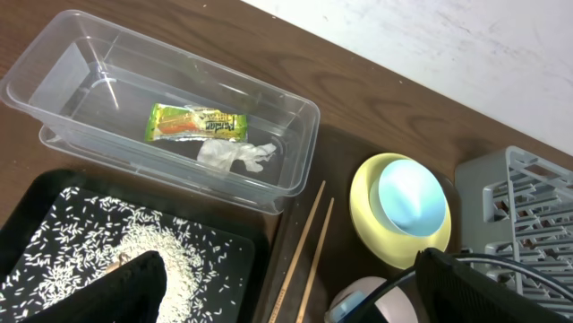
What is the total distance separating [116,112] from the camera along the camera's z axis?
399mm

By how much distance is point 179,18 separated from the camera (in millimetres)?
494

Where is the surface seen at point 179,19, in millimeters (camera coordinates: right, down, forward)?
(-186, -243, 493)

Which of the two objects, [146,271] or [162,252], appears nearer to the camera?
[146,271]

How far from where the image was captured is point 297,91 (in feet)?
1.668

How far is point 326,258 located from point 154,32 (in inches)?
17.48

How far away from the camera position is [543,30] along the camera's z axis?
1.490 feet

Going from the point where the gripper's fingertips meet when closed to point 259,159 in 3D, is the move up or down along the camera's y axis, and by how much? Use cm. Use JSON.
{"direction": "up", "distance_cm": 3.8}

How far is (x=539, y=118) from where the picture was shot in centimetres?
60.5

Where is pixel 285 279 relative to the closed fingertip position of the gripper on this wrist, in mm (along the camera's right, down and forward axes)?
(-4, 120, 285)

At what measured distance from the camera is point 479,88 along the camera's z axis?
0.579m

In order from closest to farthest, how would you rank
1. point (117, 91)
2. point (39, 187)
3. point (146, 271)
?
1. point (146, 271)
2. point (39, 187)
3. point (117, 91)

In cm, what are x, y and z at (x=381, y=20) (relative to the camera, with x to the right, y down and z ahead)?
(16.4, -24.9, 50.8)

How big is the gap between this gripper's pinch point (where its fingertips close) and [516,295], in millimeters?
60

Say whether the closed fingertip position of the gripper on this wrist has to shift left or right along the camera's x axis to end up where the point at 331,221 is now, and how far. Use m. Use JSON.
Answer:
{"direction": "right", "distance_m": 0.065}

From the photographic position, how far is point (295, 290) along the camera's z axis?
381 mm

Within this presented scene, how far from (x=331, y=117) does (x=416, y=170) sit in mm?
163

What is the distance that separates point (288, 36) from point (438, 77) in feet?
1.020

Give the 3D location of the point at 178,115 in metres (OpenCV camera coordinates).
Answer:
(-0.154, -0.065, 0.405)

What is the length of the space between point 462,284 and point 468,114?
66.1cm

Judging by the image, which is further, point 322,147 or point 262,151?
point 322,147

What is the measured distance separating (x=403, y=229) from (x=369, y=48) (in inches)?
13.60

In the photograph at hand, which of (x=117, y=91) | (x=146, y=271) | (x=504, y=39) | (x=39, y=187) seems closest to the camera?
(x=146, y=271)

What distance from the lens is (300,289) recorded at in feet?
1.257

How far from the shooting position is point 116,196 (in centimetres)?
36.1

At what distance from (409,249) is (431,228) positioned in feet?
0.158

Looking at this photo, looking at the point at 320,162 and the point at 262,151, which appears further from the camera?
the point at 320,162
